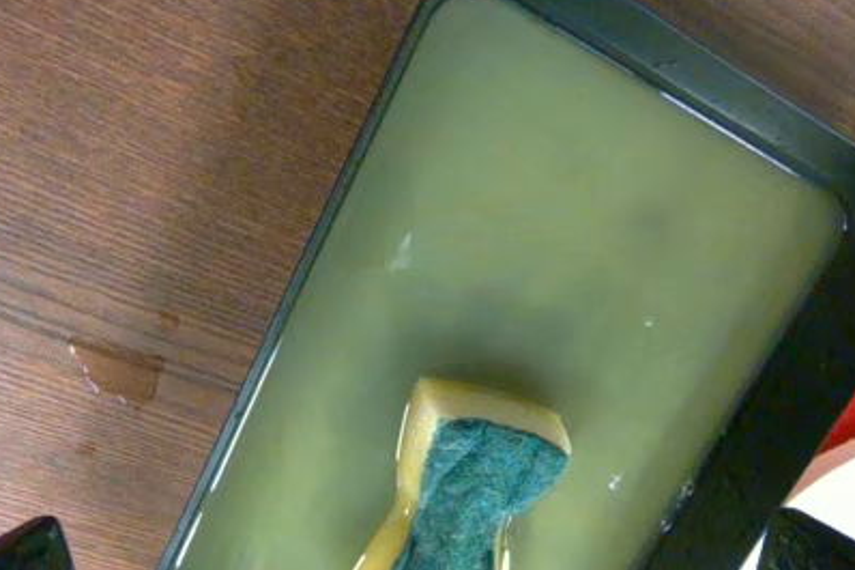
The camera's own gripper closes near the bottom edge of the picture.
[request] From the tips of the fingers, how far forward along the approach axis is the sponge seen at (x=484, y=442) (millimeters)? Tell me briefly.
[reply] Roughly 117 millimetres.
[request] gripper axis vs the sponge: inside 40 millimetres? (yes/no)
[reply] no
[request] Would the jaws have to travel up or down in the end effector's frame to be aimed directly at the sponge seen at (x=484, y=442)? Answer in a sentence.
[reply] Move down.
